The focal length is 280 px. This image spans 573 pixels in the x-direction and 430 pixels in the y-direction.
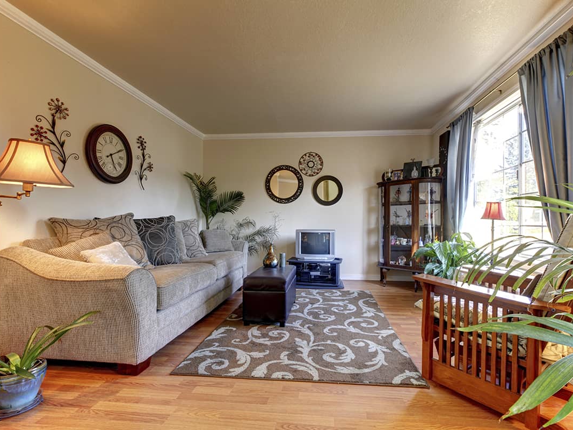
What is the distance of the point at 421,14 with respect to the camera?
1.91 metres

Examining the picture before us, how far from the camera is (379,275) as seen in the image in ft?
14.4

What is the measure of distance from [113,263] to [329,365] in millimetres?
1672

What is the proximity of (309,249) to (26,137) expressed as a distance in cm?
322

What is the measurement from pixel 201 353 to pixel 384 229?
301 cm

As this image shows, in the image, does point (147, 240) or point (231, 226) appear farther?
point (231, 226)

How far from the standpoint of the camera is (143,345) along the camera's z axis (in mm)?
1811

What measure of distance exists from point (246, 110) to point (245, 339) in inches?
108

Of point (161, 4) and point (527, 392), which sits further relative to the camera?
point (161, 4)

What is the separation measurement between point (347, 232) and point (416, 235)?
108cm

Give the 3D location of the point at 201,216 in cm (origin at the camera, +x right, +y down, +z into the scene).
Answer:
(-141, 2, 475)

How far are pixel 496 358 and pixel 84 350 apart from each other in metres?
2.41

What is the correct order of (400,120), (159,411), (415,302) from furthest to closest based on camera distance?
(400,120) > (415,302) > (159,411)

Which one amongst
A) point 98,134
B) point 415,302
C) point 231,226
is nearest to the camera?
point 98,134

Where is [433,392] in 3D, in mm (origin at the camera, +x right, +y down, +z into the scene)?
(858, 1032, 1603)

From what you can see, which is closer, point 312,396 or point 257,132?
point 312,396

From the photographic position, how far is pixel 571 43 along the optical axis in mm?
1725

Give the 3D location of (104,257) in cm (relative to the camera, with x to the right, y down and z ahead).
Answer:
(-128, 30, 204)

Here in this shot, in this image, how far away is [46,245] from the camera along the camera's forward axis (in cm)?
214

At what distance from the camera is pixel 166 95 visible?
329 centimetres

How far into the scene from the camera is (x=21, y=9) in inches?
79.7

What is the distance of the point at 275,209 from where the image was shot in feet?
15.2

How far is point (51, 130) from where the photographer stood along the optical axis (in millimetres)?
2313
